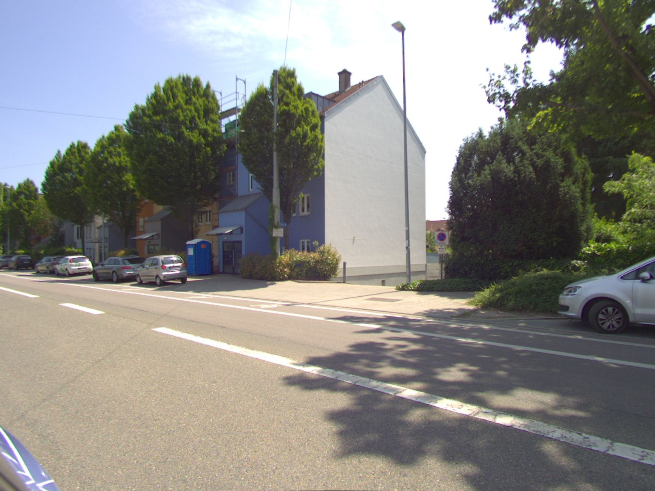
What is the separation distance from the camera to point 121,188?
34.6 metres

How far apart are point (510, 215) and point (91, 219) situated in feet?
139

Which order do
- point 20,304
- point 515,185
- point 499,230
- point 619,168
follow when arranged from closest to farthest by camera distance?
point 20,304 < point 515,185 < point 499,230 < point 619,168

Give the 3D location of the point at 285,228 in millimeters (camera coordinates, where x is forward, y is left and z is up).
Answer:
(22691, 2328, 908)

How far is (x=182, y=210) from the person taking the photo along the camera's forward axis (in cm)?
2863

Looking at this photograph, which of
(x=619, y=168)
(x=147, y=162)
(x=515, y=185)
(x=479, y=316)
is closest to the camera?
(x=479, y=316)

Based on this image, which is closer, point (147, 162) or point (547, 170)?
point (547, 170)

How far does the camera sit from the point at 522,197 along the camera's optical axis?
14087 mm

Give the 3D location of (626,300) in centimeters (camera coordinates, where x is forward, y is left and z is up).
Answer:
(742, -551, -98)

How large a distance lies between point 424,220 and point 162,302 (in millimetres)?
23180

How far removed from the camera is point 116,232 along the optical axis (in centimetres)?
4078

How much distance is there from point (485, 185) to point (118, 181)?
3096 centimetres

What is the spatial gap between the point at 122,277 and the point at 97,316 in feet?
52.0

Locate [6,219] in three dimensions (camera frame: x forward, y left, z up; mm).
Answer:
(53929, 41578, 3311)

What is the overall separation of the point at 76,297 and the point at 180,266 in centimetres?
739

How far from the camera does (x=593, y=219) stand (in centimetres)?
1520

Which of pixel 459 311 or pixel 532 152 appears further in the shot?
pixel 532 152

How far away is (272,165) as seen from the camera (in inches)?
918

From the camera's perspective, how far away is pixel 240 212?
25197mm

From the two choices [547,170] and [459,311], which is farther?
[547,170]

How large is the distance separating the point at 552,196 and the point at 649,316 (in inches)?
337

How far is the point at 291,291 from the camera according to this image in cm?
1739

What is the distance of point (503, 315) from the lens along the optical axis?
10.1m
